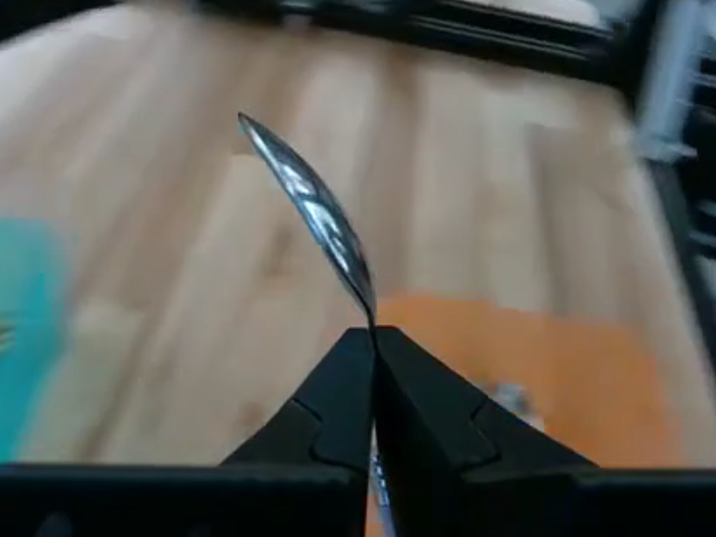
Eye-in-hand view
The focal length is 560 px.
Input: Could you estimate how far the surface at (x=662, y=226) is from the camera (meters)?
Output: roughly 0.429 meters
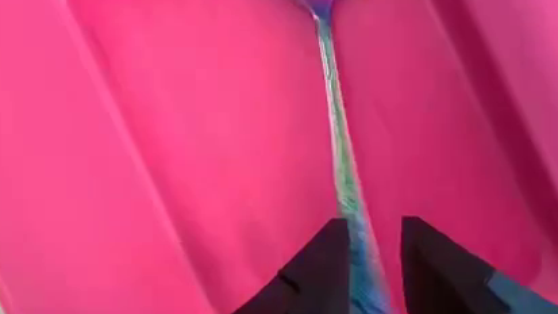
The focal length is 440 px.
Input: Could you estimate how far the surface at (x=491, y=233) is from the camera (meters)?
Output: roughly 0.138 meters
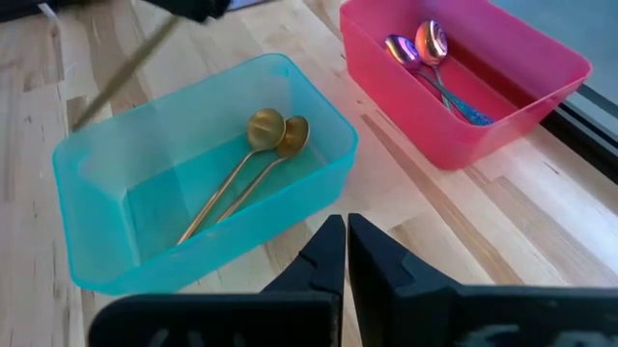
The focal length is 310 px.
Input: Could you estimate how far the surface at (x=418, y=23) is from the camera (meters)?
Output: roughly 0.357 meters
